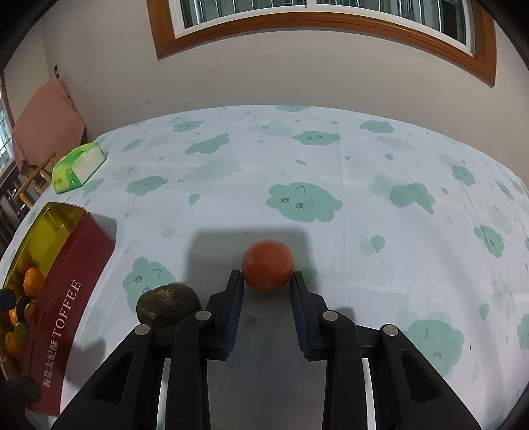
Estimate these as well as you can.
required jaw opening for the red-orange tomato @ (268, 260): 3.0 centimeters
